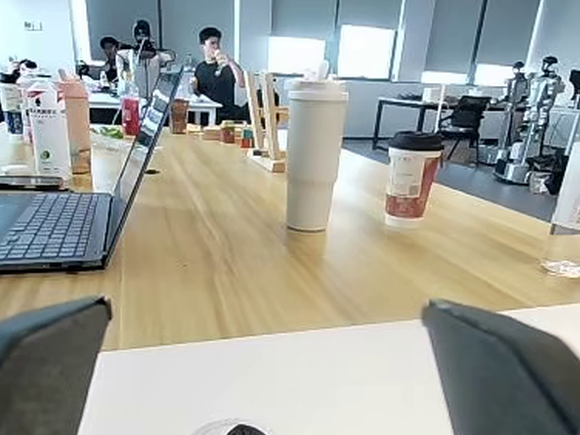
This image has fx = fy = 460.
depth reading for the surface at [397, 296]:
46 centimeters
the surface at [5, 349] distance from viewpoint:
6 centimeters
range to the surface at [346, 329]:
38 centimeters
